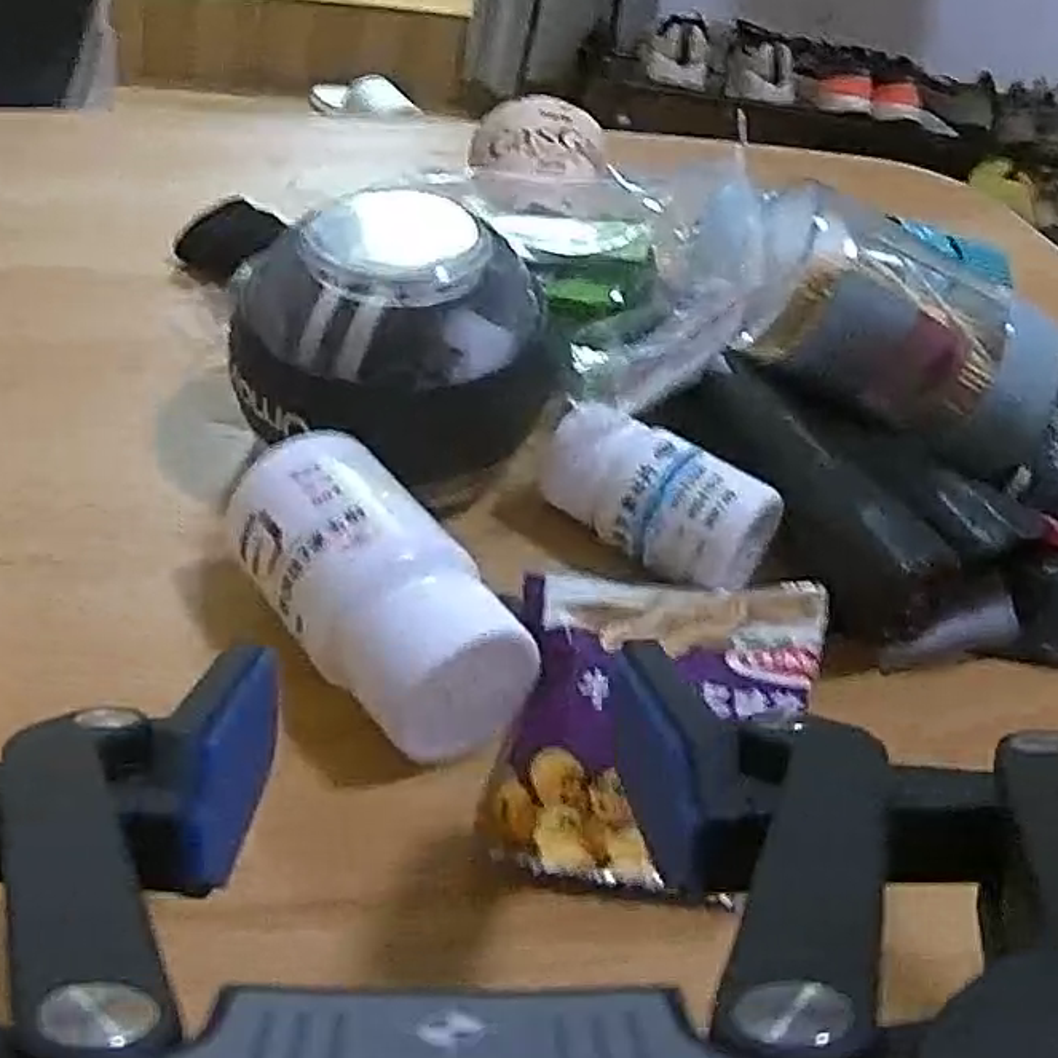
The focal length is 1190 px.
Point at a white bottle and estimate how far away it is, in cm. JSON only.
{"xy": [385, 602], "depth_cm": 18.5}
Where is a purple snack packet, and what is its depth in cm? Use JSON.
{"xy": [554, 811], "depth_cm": 18.4}
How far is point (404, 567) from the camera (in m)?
0.19
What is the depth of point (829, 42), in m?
2.02
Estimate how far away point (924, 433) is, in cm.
27.4
